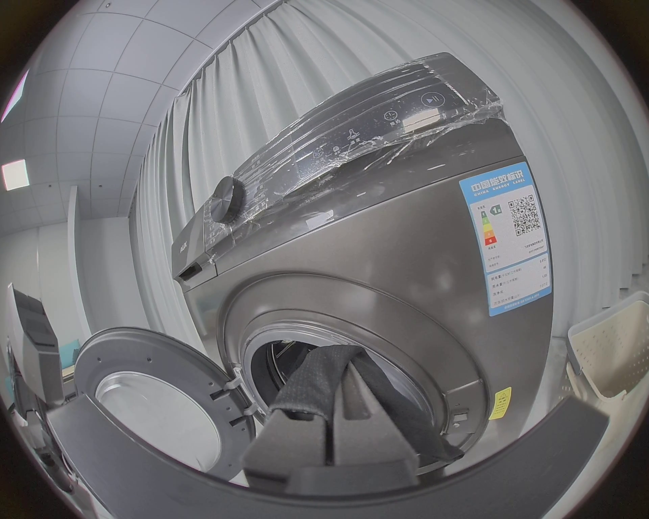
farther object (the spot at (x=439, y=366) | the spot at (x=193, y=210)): spot at (x=193, y=210)
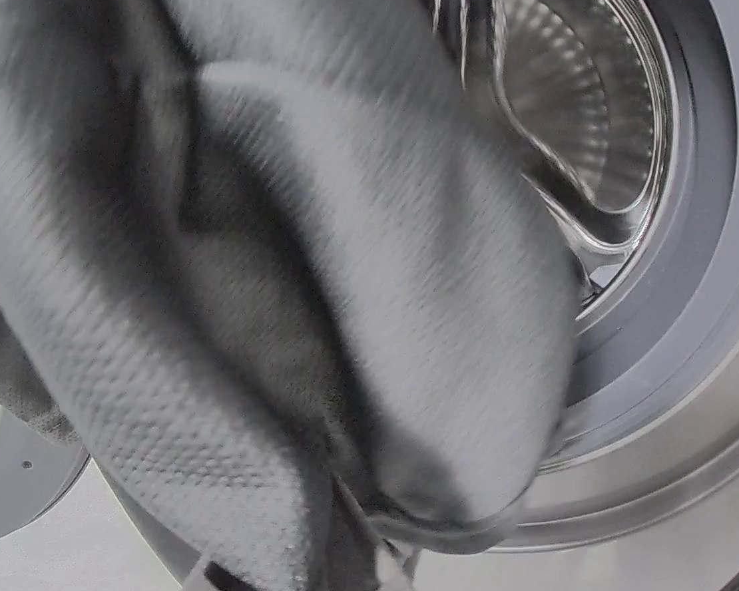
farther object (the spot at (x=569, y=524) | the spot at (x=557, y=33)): spot at (x=557, y=33)
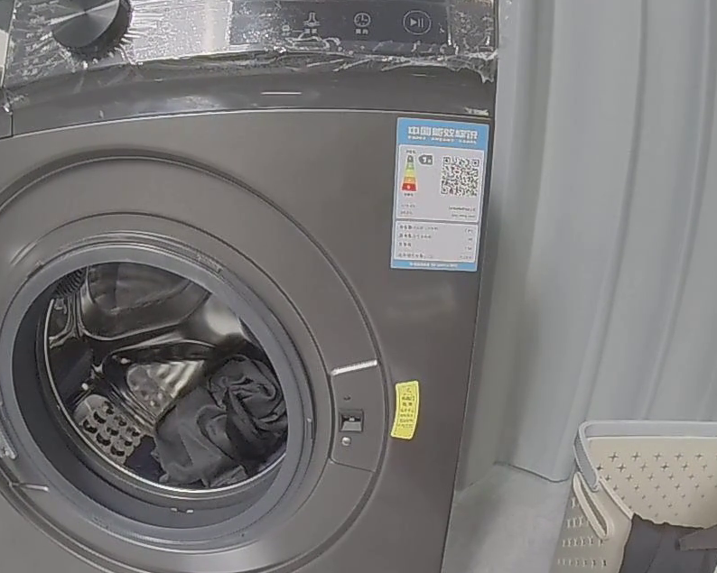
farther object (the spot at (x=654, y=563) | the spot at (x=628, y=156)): spot at (x=628, y=156)
